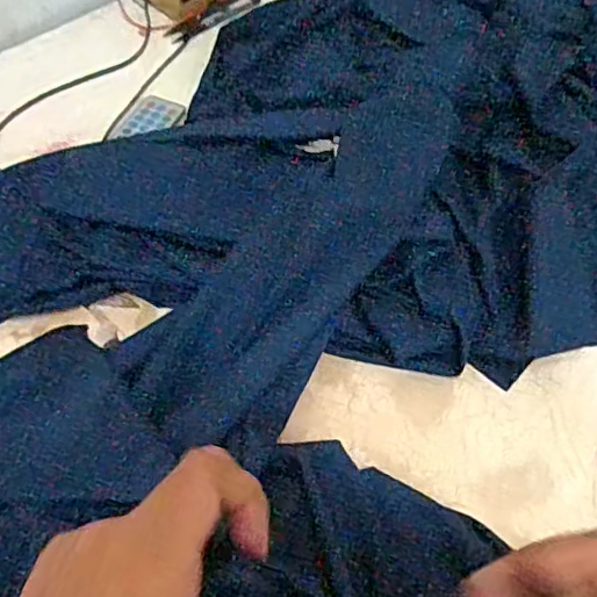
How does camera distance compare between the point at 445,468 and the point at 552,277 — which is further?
the point at 552,277

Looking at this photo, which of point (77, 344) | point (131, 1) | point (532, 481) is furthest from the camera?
point (131, 1)

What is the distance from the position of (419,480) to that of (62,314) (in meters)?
0.276

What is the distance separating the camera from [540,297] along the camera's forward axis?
0.467 m

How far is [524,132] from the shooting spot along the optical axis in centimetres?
52.4

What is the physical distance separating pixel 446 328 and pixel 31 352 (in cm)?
28.7

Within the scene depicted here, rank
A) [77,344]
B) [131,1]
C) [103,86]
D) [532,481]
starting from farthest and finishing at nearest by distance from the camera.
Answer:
[131,1]
[103,86]
[77,344]
[532,481]

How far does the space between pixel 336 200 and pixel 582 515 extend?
27.1cm

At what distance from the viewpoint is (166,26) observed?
0.676 metres

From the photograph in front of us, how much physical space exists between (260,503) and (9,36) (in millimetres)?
602

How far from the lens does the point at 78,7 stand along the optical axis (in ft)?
2.255

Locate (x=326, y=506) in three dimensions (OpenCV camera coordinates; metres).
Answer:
(0.016, 0.118, 0.378)

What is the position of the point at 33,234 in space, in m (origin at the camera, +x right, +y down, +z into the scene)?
(-0.193, -0.047, 0.492)

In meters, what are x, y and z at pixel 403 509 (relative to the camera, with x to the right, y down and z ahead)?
(0.061, 0.123, 0.388)

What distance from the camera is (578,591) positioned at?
0.218 meters

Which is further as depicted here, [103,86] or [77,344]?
[103,86]

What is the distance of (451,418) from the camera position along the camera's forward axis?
0.453 meters

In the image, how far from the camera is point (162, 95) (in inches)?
24.36

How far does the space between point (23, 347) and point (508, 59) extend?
18.01 inches

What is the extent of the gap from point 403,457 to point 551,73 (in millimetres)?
349

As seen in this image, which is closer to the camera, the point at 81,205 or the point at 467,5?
the point at 81,205

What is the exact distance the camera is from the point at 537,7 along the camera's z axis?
63.1 cm

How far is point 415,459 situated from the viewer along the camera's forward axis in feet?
1.415
